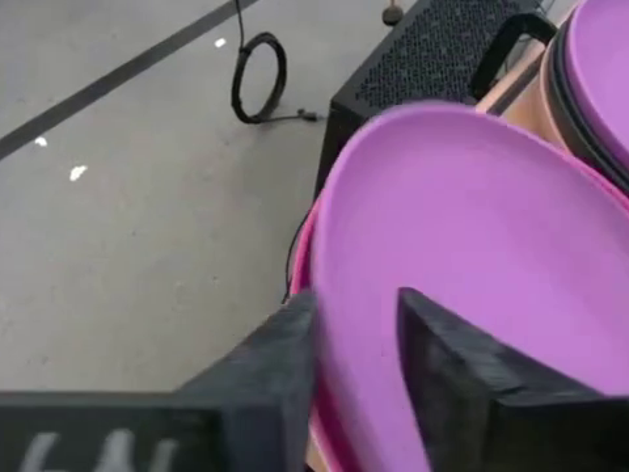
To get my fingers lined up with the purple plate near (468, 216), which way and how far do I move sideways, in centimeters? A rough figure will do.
right: 5

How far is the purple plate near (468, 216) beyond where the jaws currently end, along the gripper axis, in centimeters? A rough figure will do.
7

